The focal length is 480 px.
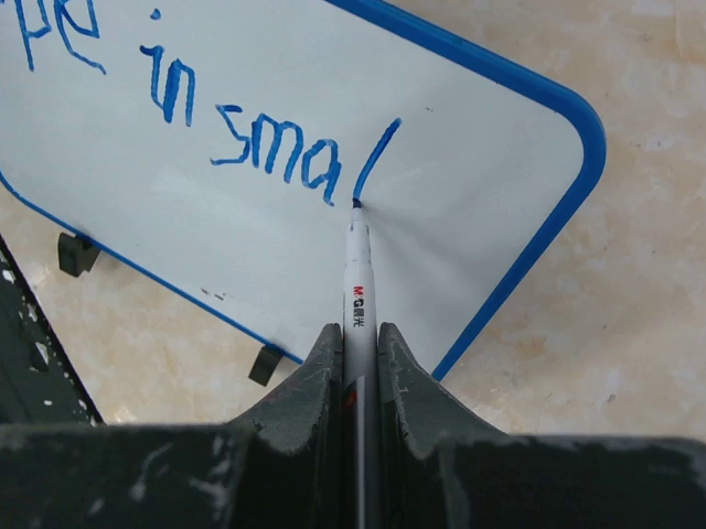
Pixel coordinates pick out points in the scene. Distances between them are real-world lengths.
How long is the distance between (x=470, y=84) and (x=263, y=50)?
70 millimetres

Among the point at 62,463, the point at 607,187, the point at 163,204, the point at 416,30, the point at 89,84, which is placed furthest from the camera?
the point at 607,187

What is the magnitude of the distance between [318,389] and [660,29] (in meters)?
0.32

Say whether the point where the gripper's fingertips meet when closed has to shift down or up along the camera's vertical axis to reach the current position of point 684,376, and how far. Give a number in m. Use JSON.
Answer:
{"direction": "down", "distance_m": 0.046}

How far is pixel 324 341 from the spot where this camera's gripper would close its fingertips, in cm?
3.0

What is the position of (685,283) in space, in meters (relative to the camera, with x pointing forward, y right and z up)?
(0.277, 0.202, -0.012)

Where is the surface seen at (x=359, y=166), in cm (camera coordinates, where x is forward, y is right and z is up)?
(16.9, 0.2, 3.4)

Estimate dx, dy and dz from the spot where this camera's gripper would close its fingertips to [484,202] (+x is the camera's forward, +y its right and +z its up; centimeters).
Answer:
(0.5, 3.9, 4.2)

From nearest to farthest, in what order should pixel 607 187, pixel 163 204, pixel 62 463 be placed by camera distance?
pixel 62 463 < pixel 163 204 < pixel 607 187

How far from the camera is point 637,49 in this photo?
11.20 inches

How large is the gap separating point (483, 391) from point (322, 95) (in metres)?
0.21

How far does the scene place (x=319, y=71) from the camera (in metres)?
0.15

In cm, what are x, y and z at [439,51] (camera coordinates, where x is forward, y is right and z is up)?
(12.9, 2.4, 5.8)

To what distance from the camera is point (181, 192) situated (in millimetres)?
231

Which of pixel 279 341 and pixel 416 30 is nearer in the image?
pixel 416 30

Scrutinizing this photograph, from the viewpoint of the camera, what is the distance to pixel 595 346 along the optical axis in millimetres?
285

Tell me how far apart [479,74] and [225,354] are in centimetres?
25.7

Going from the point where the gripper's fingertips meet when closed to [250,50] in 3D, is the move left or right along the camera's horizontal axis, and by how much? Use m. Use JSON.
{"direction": "left", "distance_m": 0.038}

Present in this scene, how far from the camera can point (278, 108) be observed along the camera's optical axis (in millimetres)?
169

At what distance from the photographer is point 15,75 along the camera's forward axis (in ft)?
0.76

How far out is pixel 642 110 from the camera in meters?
0.28

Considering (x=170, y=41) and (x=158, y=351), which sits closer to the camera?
(x=170, y=41)

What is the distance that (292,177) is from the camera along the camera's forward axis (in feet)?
0.62

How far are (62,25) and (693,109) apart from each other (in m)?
0.33

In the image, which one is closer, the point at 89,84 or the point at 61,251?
the point at 89,84

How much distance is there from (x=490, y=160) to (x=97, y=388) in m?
0.32

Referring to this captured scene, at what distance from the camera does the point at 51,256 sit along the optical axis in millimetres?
350
